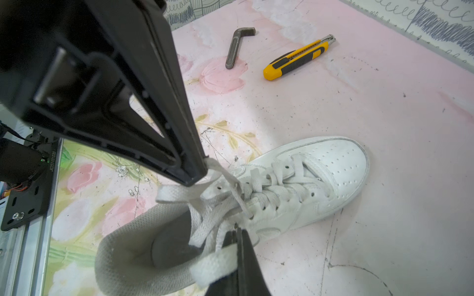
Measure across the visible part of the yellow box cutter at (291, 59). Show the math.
Real size ≈ 15.9 cm
Edge pixels: (263, 74), (335, 38)
Size in pixels = √((335 − 263)² + (74 − 38)²) = 80 px
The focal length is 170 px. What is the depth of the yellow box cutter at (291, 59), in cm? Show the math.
Distance from the camera = focal length × real size / size in pixels = 170 × 15.9 / 80 = 33.8 cm
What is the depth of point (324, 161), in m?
0.180
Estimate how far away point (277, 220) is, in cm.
14.8
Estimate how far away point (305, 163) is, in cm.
17.6
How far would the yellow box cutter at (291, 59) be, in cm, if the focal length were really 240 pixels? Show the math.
Distance from the camera = focal length × real size / size in pixels = 240 × 15.9 / 80 = 47.7 cm
